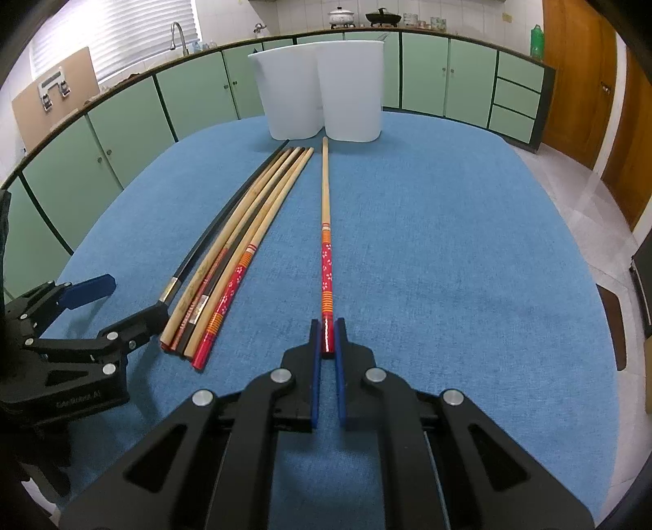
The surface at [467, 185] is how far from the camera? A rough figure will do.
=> 20 centimetres
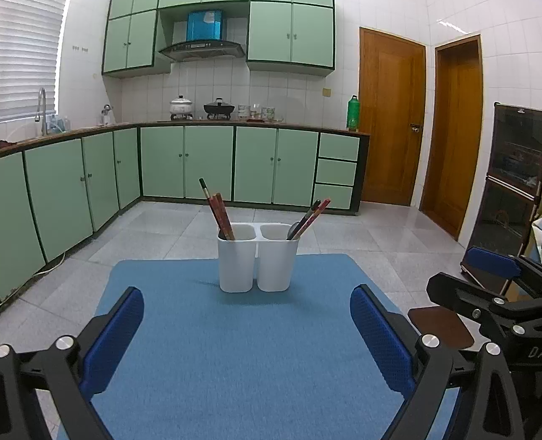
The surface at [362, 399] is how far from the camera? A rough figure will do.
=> 28 centimetres
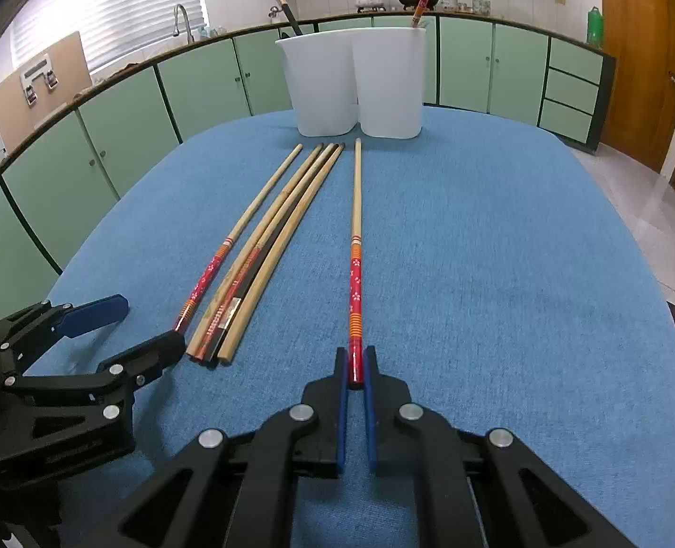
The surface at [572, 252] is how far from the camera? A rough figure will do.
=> 15 centimetres
